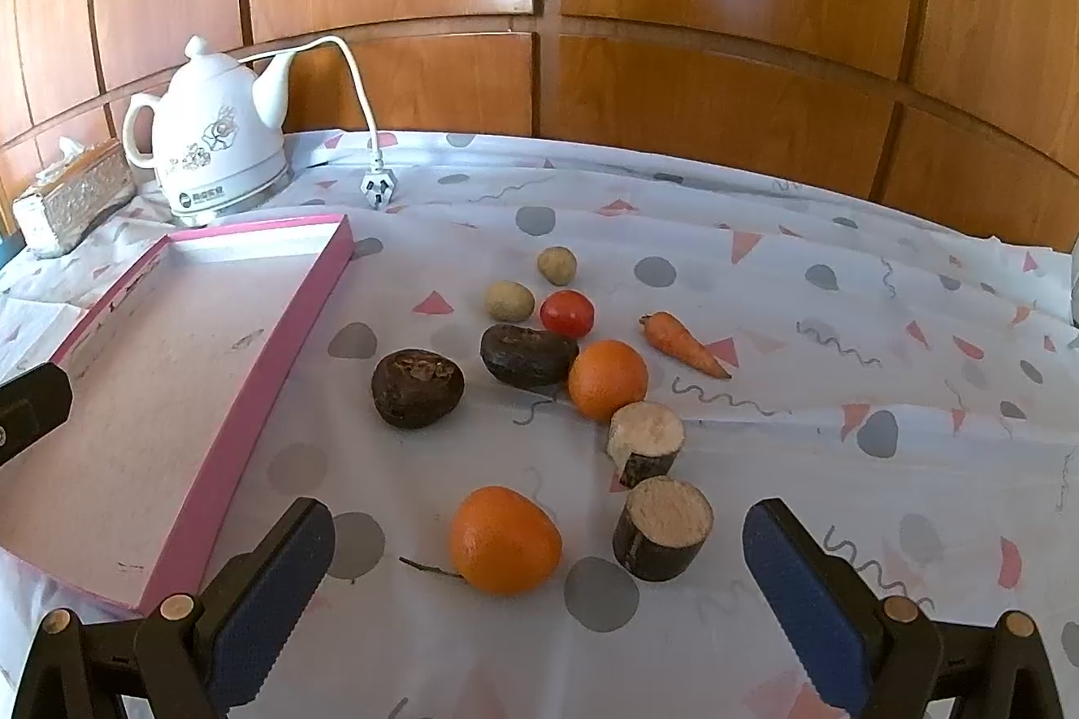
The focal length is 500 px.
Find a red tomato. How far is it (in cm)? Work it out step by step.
Pixel: (569, 315)
Edge pixels: (542, 304), (593, 321)
Span in the image = sqrt((593 - 542)^2 + (321 - 304)^2) = 54 px
Real span: about 3.0 cm
Distance from the camera = focal length * real span / span in the image = 500 * 3.0 / 54 = 27.8 cm
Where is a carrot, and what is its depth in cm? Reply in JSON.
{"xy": [663, 330], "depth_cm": 28.1}
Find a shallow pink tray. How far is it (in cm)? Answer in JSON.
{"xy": [180, 362], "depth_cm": 25.8}
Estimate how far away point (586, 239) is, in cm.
37.1
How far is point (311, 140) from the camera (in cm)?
51.2
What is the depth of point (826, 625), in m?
0.064
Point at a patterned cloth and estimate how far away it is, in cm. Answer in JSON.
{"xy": [916, 392], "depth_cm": 26.3}
